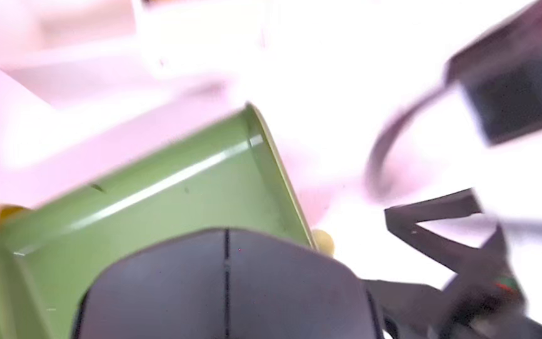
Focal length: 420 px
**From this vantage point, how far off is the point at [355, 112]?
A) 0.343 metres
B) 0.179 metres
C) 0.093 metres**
A) 0.343 metres

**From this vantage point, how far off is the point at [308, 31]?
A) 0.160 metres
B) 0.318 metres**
B) 0.318 metres

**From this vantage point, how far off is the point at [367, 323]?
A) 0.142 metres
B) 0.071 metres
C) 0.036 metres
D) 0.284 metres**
B) 0.071 metres

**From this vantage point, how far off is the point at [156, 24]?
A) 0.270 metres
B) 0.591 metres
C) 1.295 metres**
A) 0.270 metres

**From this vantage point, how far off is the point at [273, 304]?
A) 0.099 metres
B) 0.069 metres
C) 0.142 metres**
B) 0.069 metres

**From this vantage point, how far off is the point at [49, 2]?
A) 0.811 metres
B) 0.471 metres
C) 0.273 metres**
C) 0.273 metres

